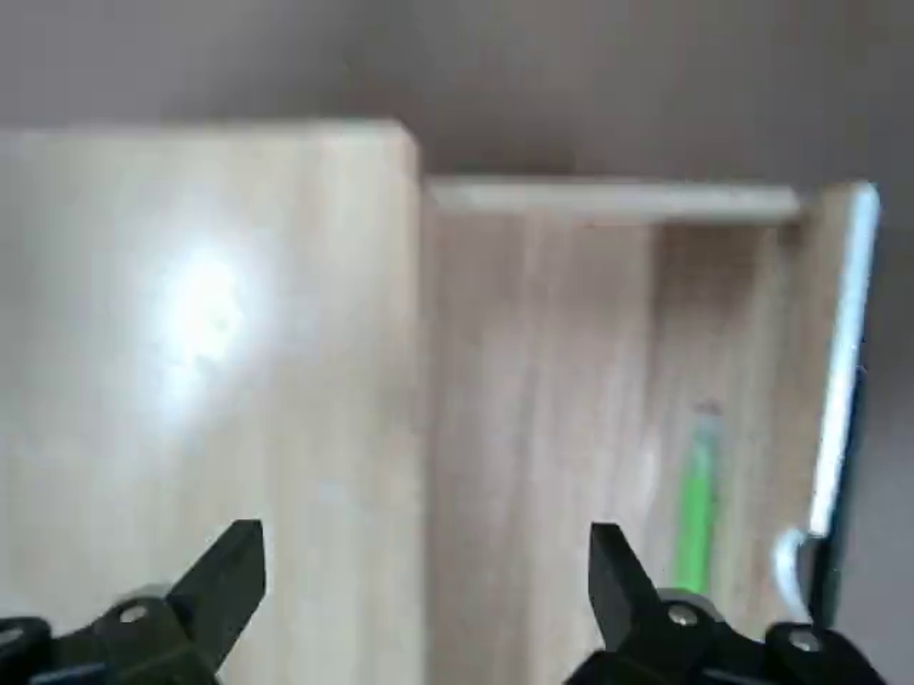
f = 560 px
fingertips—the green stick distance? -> It's 225 mm.
